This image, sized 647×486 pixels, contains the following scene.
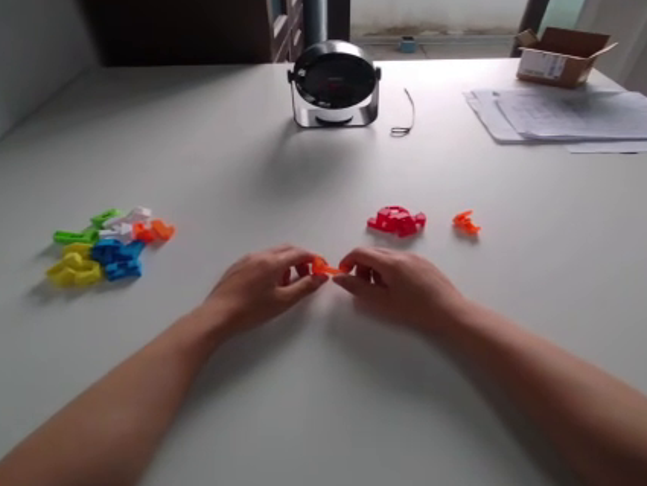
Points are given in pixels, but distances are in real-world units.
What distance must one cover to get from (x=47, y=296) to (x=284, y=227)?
0.285 m

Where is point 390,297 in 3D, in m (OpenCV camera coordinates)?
(0.064, 0.066, 0.477)

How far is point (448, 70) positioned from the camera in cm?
100.5

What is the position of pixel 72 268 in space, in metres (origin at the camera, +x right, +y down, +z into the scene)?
(-0.288, 0.036, 0.557)

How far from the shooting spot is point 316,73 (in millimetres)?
702

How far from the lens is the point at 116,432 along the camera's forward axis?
379 mm

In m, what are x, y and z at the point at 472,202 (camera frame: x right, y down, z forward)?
(0.202, -0.073, 0.643)

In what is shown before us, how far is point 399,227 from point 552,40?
27.25 inches

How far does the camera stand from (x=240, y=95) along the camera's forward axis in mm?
922

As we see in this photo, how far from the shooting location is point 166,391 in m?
0.415

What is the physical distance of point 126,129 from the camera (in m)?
0.812

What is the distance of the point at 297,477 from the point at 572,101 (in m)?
0.903

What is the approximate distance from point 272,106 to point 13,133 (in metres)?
0.469

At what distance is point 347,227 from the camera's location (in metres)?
0.610

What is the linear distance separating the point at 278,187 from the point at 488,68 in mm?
688

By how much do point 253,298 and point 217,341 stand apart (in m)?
0.057

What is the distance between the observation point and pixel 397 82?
37.35 inches

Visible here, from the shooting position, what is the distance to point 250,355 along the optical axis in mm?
472
